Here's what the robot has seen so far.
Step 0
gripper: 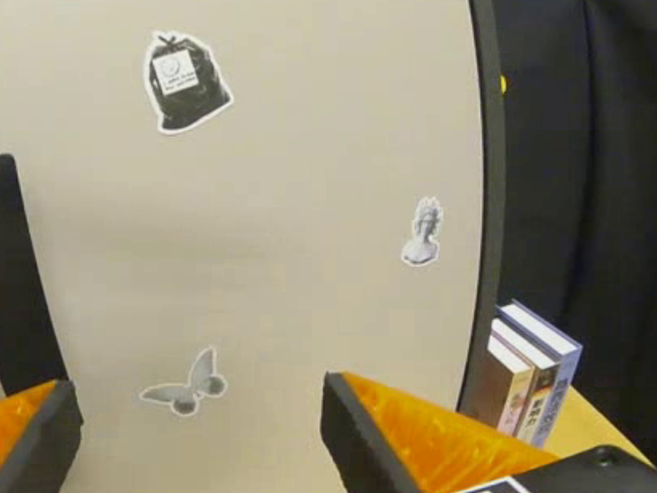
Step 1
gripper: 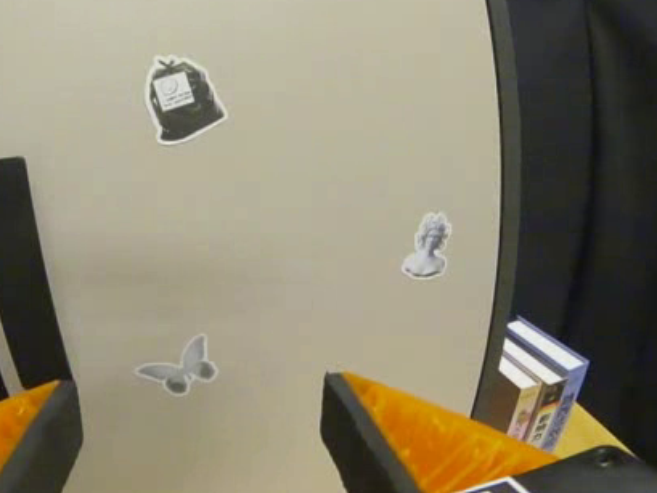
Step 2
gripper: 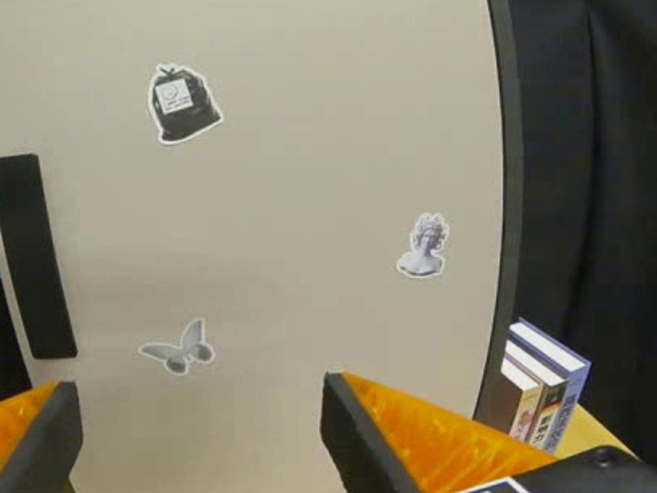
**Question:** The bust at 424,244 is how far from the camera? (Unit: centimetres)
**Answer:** 36.8

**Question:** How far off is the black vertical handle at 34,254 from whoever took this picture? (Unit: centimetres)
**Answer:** 29.7

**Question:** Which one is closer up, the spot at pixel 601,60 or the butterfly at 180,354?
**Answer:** butterfly at 180,354

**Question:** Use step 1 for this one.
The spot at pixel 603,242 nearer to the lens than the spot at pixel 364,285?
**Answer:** No.

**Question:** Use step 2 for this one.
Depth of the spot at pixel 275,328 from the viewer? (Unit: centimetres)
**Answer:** 35.7

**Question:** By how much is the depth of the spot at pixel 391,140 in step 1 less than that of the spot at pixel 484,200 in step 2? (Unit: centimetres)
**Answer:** 5.6

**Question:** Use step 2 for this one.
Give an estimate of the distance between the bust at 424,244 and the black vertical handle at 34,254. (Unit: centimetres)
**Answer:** 26.2

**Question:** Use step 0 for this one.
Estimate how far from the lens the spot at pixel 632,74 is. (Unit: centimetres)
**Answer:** 90.2

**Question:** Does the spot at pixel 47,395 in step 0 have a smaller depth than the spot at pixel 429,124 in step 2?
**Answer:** Yes.

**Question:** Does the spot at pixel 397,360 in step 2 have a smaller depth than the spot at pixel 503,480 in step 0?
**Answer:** No.

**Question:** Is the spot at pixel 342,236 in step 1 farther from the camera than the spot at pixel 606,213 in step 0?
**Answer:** No.

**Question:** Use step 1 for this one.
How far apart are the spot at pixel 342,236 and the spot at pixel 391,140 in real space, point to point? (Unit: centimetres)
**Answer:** 7.3

